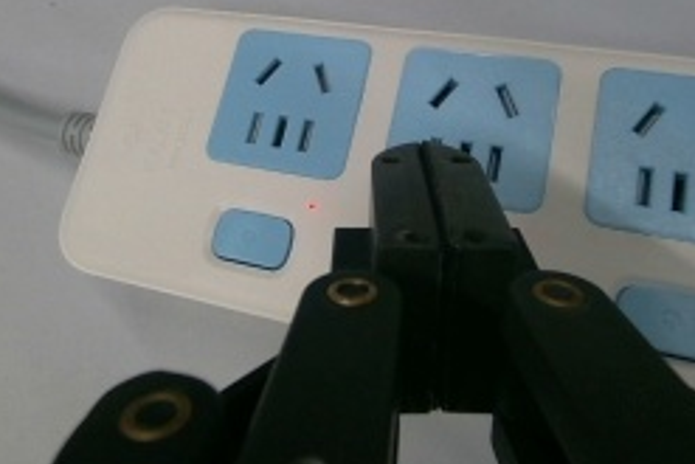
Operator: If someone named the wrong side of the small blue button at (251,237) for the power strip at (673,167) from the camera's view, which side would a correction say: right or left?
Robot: Right.
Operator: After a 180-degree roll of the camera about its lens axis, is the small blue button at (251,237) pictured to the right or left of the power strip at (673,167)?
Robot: Right.
